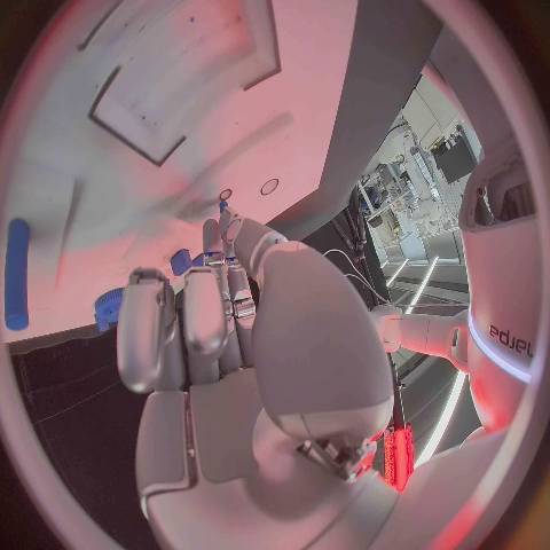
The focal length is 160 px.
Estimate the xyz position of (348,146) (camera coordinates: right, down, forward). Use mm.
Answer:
(107, -138, 165)

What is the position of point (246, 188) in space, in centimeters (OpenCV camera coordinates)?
(-2.1, -6.5, 13.8)

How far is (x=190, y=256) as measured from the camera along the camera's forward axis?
0.18 metres

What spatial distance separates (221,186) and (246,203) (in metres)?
0.05

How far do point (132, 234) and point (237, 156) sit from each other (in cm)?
9.7

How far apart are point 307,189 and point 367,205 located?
3021 mm

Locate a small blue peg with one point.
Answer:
[222, 206]

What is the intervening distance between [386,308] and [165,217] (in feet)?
1.79

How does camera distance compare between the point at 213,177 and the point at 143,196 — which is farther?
the point at 213,177

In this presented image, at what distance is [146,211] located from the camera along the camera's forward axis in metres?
0.09

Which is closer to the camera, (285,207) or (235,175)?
(235,175)

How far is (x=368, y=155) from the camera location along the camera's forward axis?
220 millimetres

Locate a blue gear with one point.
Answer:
(109, 307)

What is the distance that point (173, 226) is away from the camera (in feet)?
0.40

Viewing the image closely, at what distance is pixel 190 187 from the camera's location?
3.86 inches

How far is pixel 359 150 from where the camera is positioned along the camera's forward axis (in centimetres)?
19.0

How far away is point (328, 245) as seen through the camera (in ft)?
2.10

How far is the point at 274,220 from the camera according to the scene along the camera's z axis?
0.26 metres

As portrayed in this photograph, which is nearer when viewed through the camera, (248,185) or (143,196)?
(143,196)
